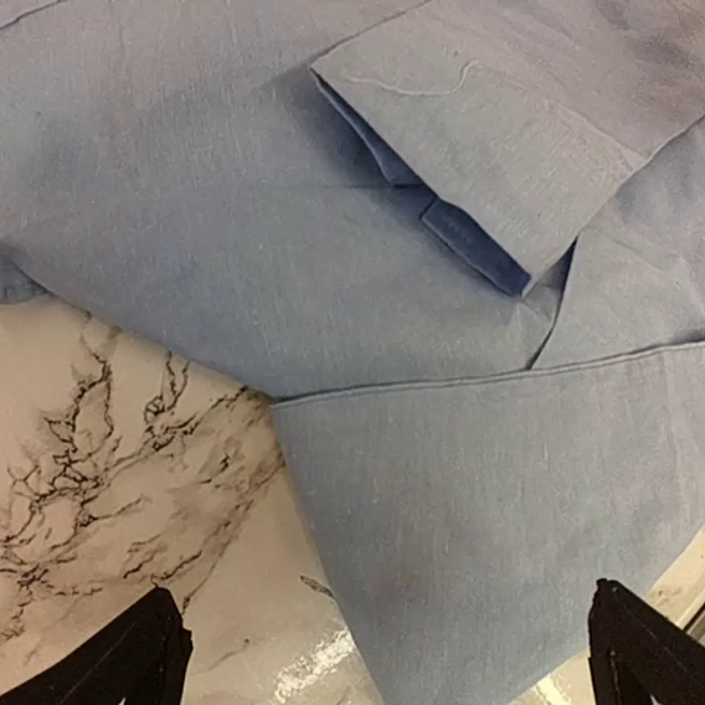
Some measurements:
- jaw tip to the blue cloth at pixel x=526, y=395 distance (millimeters): 89
